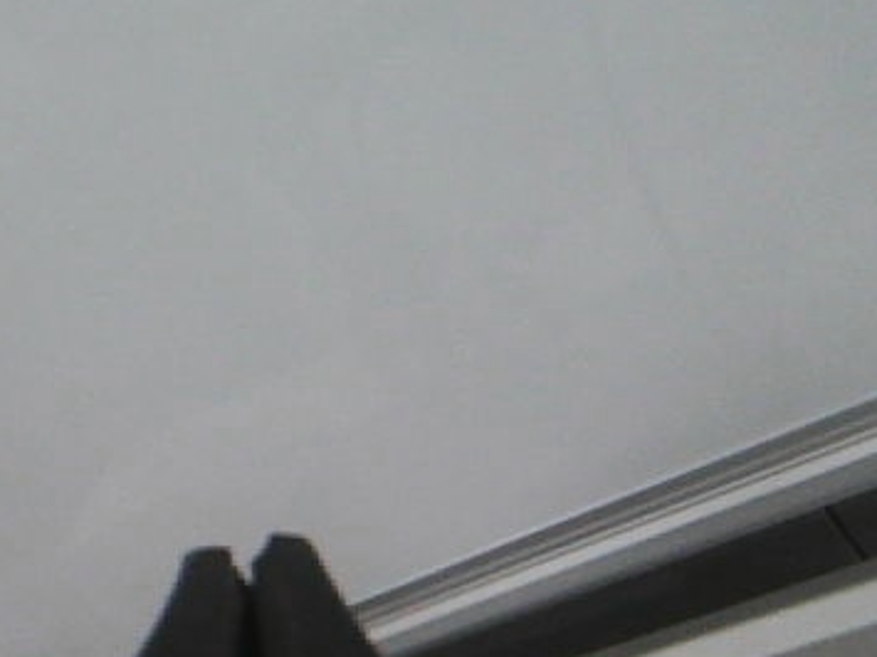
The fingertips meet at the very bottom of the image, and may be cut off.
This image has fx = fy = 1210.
### Please estimate the fingertips' distance from the pale glossy whiteboard at pixel (35,166). (in inches) Roughly is fine. Reply in plain English.
Around 7 inches, I'd say.

